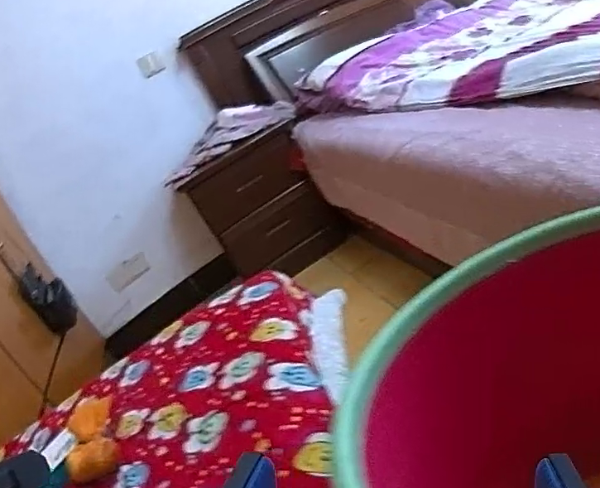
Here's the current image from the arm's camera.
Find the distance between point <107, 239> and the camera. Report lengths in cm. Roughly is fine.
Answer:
roughly 199 centimetres
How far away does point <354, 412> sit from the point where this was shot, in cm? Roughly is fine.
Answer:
roughly 23 centimetres
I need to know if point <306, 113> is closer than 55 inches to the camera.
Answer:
no
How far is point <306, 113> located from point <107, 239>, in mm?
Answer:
roughly 922 millimetres
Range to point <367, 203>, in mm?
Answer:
roughly 1434 millimetres
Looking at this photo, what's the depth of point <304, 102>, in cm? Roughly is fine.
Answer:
roughly 185 centimetres
